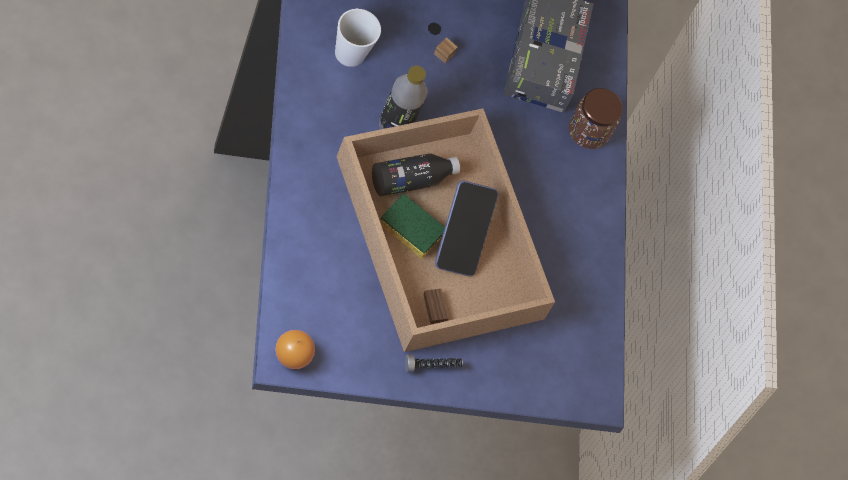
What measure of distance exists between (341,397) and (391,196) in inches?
15.11

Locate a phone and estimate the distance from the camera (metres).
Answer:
(466, 228), 4.555 metres

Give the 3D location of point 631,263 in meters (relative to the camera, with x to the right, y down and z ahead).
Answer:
(0.413, 0.047, 5.291)

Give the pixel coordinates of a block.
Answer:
(435, 306)

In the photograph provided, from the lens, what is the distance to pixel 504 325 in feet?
14.892

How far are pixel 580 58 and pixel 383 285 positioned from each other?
569mm

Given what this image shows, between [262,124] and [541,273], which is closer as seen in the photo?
[541,273]

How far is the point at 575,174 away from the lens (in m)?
4.714

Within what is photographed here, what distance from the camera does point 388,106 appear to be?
4601mm

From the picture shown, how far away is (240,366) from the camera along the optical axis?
5.443m

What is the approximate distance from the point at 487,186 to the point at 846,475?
1.450 meters

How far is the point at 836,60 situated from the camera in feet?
19.914

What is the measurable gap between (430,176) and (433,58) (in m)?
0.271

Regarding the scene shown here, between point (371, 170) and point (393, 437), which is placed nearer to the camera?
point (371, 170)

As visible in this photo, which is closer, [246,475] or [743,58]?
[743,58]

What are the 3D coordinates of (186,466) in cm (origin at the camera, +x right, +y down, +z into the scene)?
(-47.6, 45.4, 532.6)

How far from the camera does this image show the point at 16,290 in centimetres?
541.1

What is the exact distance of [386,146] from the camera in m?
4.632

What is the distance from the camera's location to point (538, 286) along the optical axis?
454.2cm
